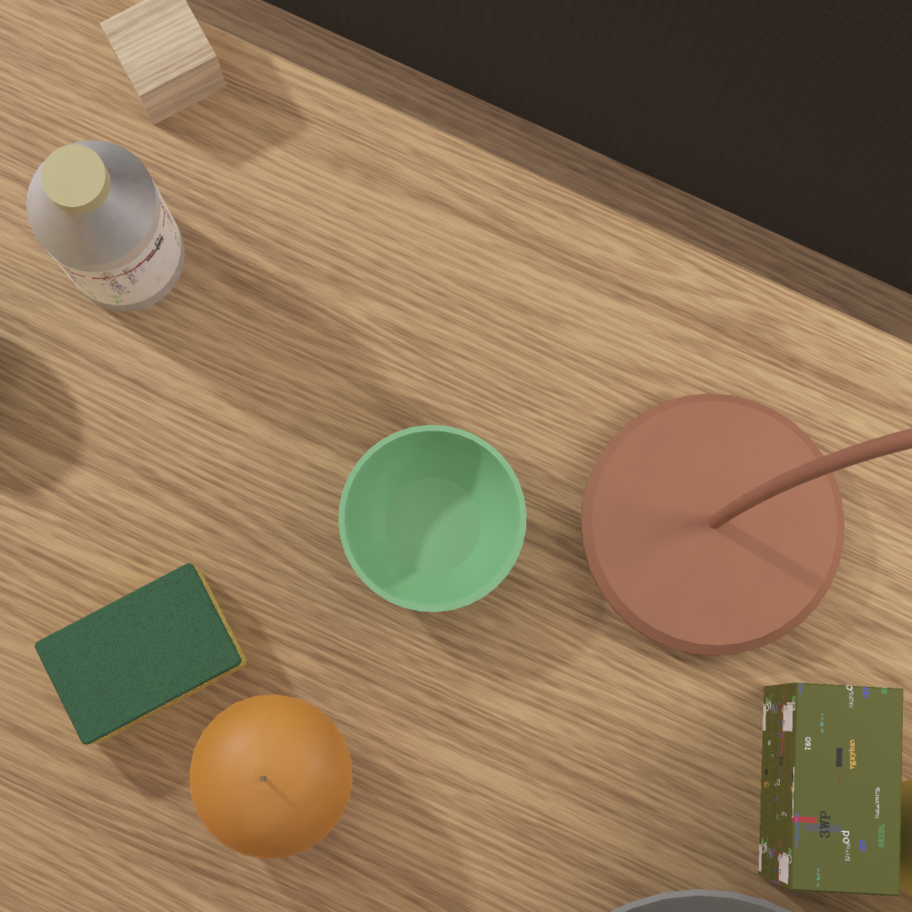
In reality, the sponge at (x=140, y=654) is 6.0 cm wide.
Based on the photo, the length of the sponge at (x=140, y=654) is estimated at 9.2 cm.
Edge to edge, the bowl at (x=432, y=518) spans 9.5 cm.
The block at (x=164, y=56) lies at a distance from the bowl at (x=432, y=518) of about 28.1 cm.
